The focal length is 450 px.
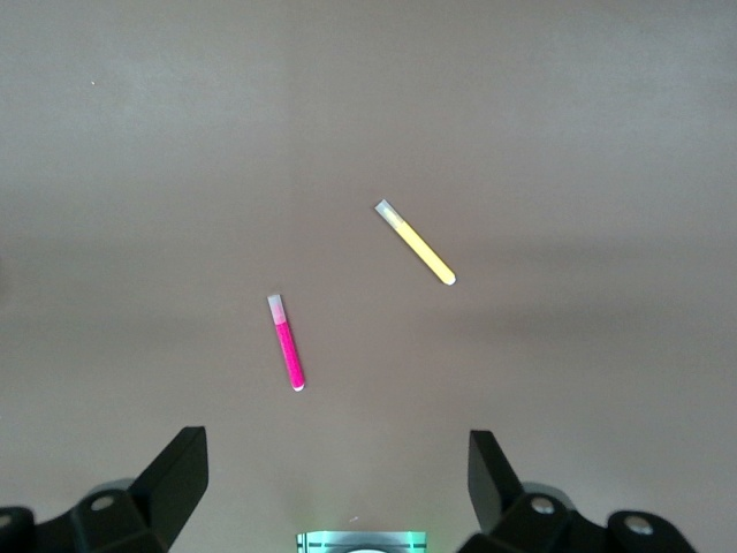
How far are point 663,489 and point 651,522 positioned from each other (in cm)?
70.3

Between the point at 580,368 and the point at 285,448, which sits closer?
the point at 580,368

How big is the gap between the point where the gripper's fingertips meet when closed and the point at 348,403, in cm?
45.3

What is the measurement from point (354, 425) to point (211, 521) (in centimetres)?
27.5

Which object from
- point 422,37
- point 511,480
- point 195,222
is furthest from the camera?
point 195,222

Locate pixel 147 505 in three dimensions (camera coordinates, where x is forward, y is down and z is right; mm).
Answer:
(113, 58, -57)

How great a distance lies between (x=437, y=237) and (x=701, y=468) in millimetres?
514

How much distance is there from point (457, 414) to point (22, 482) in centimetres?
63.6

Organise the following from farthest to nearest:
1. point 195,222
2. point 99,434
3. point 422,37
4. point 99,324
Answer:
point 99,434 > point 99,324 > point 195,222 > point 422,37

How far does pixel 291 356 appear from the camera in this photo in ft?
1.885

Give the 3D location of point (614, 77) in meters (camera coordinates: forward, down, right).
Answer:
(0.484, -0.220, 0.266)

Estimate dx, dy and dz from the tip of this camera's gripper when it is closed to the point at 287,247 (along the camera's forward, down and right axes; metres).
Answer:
(0.377, -0.098, -0.091)

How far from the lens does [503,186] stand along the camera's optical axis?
0.518 meters

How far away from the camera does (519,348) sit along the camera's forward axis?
57.8 centimetres

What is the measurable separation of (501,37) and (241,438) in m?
0.597

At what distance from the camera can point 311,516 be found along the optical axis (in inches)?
25.93

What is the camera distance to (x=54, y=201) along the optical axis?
52.6 cm

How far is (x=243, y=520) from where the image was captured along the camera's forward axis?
66.2 cm

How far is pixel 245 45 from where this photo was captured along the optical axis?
47.7cm

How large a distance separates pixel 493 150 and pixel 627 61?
16.7cm

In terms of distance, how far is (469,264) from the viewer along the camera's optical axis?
54.6cm

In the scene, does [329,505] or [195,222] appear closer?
[195,222]

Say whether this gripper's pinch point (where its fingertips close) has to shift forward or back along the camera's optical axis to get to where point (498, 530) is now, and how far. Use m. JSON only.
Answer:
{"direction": "back", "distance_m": 0.068}

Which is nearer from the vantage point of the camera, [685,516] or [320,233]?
[320,233]

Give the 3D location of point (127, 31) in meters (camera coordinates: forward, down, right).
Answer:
(0.474, -0.265, -0.262)

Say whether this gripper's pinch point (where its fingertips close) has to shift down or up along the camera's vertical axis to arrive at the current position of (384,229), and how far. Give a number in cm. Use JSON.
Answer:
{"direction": "up", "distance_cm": 11.8}

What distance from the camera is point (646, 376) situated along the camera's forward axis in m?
0.588
